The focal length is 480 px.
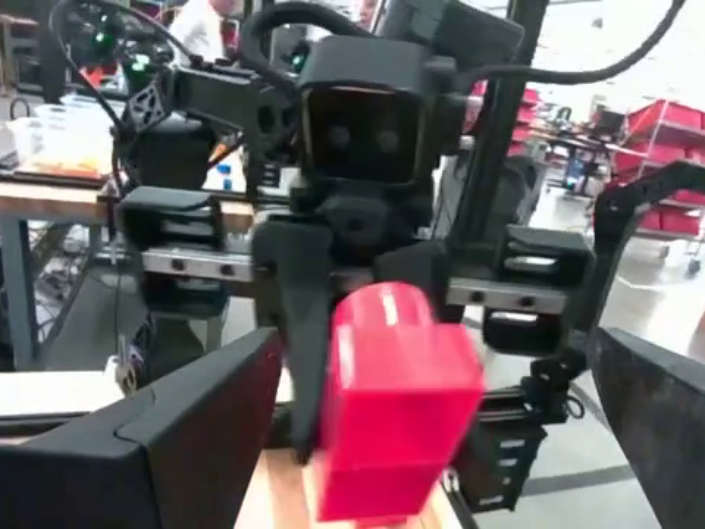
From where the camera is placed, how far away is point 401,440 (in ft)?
0.350

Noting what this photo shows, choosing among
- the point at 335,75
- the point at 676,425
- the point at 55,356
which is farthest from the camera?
the point at 55,356

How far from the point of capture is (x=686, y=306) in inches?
145.51

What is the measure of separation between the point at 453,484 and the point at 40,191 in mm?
1457

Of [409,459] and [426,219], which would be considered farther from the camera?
[426,219]

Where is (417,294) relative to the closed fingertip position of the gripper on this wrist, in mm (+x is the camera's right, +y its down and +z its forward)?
(-4, -12, 15)

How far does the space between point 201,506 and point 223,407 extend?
15mm

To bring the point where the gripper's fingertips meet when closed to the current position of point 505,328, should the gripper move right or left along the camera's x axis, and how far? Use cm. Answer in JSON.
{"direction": "right", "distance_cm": 4.8}

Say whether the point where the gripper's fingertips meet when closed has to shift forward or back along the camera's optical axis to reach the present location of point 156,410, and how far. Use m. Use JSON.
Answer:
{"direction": "back", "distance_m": 0.039}

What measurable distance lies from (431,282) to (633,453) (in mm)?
99

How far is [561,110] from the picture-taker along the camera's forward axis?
15.717 feet

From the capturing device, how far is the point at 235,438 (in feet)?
0.279

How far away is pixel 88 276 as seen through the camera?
97.40 inches

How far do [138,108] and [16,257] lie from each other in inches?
49.39

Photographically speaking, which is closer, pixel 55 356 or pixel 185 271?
pixel 185 271

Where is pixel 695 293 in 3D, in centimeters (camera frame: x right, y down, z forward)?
(313.3, 26.1, 403.2)

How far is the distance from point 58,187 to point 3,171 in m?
0.160

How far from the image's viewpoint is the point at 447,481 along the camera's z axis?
2.100ft

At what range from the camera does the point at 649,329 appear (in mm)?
3166

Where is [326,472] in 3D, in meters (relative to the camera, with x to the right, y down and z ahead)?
(-0.006, 0.050, 0.115)

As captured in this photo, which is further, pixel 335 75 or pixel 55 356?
pixel 55 356

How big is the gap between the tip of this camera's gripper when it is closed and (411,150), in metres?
0.093

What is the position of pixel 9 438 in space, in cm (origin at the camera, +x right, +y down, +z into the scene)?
(-41.1, 21.0, 60.9)

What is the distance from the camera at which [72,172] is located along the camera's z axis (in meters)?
1.657

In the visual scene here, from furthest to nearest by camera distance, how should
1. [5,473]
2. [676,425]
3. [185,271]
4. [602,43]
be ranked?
[602,43]
[185,271]
[676,425]
[5,473]

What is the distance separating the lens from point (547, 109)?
4.861 meters

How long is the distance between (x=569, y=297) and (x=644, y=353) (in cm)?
11.1
